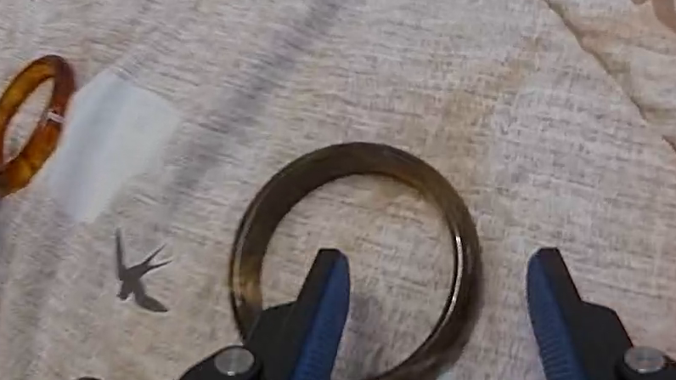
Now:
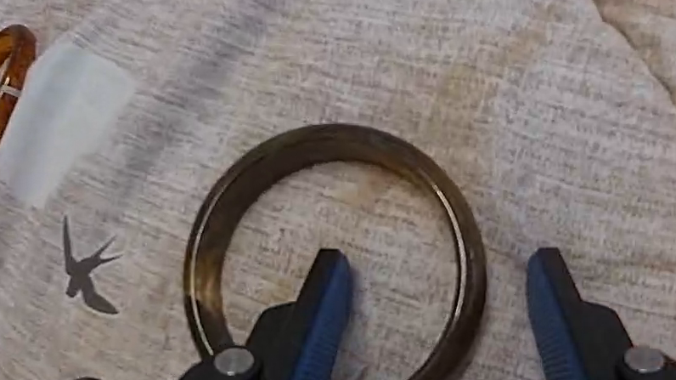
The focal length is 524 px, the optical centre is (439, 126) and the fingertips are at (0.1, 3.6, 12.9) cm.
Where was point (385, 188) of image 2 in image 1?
[396, 194]
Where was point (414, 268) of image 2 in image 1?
[421, 259]
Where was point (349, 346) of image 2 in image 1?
[366, 330]
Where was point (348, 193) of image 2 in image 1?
[365, 199]
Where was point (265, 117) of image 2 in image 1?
[296, 140]
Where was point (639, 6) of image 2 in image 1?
[613, 38]
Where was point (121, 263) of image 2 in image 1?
[170, 267]
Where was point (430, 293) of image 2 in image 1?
[435, 281]
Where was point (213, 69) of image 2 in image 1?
[250, 100]
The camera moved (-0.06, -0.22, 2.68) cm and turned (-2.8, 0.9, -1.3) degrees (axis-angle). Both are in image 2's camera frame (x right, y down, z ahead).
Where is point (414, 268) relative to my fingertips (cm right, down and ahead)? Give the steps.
Same point in image 1: (421, 259)
Lens distortion: small
Without the rotation = (421, 259) rotated by (2.8, -0.9, 1.3) degrees = (410, 232)
Shift in y = 232 - 268 = -36 px
Pixels from centre = 232 - 126 = 106 px
Depth = (focal length * move down - pixels from centre * move ahead) / shift = (524 * (-0.22) - 106 * 2.68) / (-36) = (-115.28 - 284.08) / (-36) = -399.36 / (-36) = 11.1 cm
Right of the camera = (x - centre x) * depth / focal length = (414 - 439) * 11.1 / 524 = -0.5 cm
Down from the camera = (y - centre y) * depth / focal length = (268 - 126) * 11.1 / 524 = 3.0 cm
From the fingertips = (right, down, depth) - fingertips = (-0.5, 3.0, 11.1) - (0.1, 3.6, 12.9) = (-0.6, -0.6, -1.8) cm
Is that point where the fingertips would close? maybe
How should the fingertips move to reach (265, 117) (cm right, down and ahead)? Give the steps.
Same point in image 1: (296, 140)
Lens distortion: too large to triangulate
Depth: about 13.9 cm
Right of the camera: about -4.8 cm
Down from the camera: about -0.3 cm
From the fingertips = (right, down, depth) - fingertips = (-4.8, -0.3, 13.9) - (0.1, 3.6, 12.9) = (-4.9, -3.9, 1.0) cm
Is that point where the fingertips would close? no
